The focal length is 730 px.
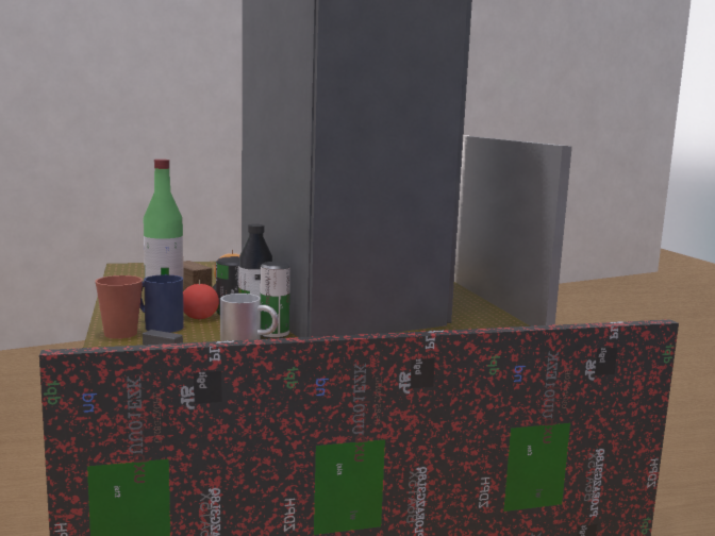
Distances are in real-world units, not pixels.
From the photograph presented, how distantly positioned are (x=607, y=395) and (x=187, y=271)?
2.948ft

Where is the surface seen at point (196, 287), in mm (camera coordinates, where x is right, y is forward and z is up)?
(-310, 1404, -38)

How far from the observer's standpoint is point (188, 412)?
2.962 ft

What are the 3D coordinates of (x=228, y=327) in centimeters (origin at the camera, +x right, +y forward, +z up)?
(-22.5, 127.4, -10.3)

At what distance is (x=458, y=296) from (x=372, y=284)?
0.401 meters

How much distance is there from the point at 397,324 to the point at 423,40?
51.9 cm

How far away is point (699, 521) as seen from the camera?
7.228 feet

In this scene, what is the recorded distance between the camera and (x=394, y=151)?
1.303 meters

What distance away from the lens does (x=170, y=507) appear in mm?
923

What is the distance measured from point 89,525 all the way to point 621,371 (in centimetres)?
75.2

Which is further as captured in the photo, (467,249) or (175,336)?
(467,249)

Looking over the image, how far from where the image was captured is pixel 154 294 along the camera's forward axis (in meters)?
1.315

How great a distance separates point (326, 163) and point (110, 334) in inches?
19.12

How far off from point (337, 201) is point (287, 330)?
254 mm

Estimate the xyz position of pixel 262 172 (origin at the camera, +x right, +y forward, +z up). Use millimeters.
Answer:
(-186, 1430, 186)

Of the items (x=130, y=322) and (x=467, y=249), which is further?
(x=467, y=249)

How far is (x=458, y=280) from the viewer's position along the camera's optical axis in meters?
1.805

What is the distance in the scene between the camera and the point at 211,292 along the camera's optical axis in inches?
55.42

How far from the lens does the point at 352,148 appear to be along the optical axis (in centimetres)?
126.1

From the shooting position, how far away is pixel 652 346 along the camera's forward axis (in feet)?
3.510
